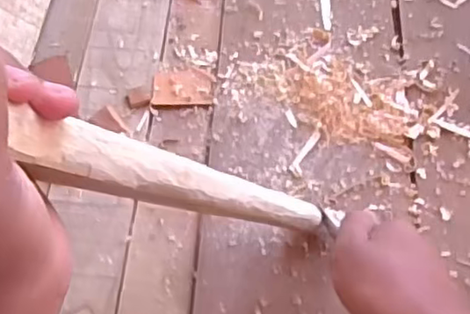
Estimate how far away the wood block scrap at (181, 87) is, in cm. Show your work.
Edge pixels: (152, 88), (213, 86)
Physical size ≈ 6.6 cm
Size in the image = sqrt((213 - 152)^2 + (88 - 86)^2) = 61 px
Focal length ≈ 620 px
Depth = focal length * physical size / size in the image = 620 * 6.6 / 61 = 67.1 cm
